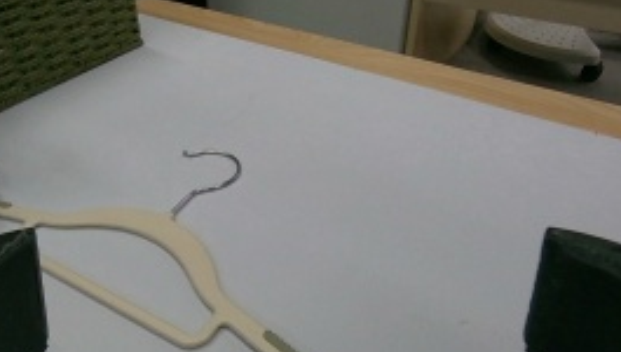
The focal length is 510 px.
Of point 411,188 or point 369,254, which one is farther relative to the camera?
point 411,188

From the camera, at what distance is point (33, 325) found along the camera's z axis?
0.08m

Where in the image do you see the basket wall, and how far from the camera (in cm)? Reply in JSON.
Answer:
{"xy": [10, 19], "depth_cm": 40.6}

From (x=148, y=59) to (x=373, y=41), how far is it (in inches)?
47.31

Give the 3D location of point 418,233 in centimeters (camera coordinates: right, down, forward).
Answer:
(6.3, 3.5, 31.4)

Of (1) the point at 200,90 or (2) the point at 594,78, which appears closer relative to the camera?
(1) the point at 200,90

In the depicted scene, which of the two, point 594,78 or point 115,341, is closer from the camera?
point 115,341

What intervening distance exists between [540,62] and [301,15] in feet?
2.81

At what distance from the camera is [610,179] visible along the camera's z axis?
360 mm

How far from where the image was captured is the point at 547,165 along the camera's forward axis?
1.220ft

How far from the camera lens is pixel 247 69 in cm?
49.3

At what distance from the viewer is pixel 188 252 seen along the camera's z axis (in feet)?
0.96

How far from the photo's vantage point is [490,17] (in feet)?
6.29

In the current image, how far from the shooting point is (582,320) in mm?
86

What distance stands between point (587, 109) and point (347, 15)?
1225mm

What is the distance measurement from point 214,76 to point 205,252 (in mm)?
235

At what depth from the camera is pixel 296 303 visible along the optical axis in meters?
0.27

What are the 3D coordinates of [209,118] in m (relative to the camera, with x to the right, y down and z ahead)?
(-0.084, -0.047, 0.418)
